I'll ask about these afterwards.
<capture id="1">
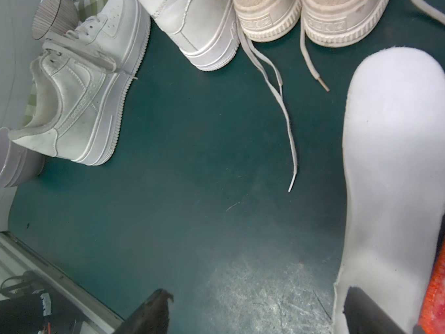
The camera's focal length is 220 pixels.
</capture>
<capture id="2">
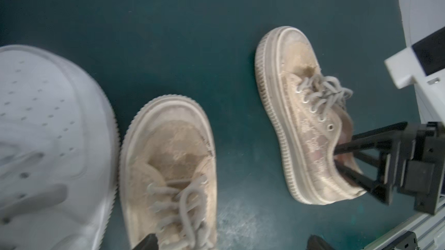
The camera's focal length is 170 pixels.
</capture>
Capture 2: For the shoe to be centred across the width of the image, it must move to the left.
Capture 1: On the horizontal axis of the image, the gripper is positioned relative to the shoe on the right.
